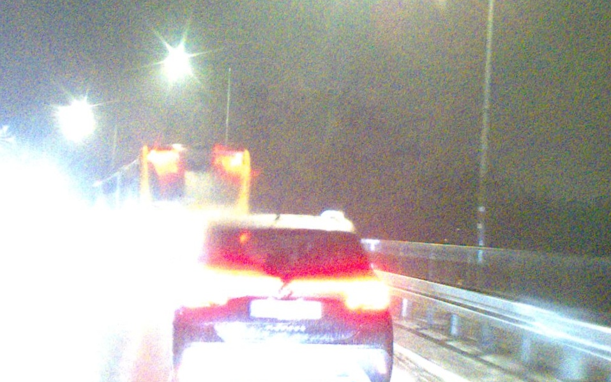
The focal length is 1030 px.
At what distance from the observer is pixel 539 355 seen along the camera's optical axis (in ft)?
34.7

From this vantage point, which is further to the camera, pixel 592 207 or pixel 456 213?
pixel 592 207

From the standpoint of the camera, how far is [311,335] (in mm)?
6977

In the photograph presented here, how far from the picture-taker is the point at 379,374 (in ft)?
22.9

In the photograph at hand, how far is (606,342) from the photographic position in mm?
7814

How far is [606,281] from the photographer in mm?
15266

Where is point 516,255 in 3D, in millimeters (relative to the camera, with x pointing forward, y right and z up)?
(18700, 3832, -1116)

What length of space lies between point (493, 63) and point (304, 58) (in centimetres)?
1513

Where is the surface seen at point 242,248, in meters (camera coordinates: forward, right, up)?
(6.99, -0.43, -0.37)

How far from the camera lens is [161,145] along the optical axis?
72.9 feet

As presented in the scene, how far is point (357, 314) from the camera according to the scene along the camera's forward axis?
7.06 metres

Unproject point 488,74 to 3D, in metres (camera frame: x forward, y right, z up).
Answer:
(21.65, 3.83, 2.31)

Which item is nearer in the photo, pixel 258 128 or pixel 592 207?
pixel 258 128

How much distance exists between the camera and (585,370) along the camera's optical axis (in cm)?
909

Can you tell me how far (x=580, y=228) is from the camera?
54.3m

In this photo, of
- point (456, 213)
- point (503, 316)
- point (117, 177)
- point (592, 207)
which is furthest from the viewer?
point (592, 207)

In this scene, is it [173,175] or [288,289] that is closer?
[288,289]

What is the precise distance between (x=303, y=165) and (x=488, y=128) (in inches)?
595

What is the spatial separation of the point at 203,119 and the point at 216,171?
35.3 m

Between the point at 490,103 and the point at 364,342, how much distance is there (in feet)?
50.3

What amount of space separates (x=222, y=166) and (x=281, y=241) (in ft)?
51.8

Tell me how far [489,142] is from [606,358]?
14.1 metres

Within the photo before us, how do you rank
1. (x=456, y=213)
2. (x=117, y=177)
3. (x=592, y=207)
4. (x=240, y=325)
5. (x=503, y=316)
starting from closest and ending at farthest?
1. (x=240, y=325)
2. (x=503, y=316)
3. (x=117, y=177)
4. (x=456, y=213)
5. (x=592, y=207)
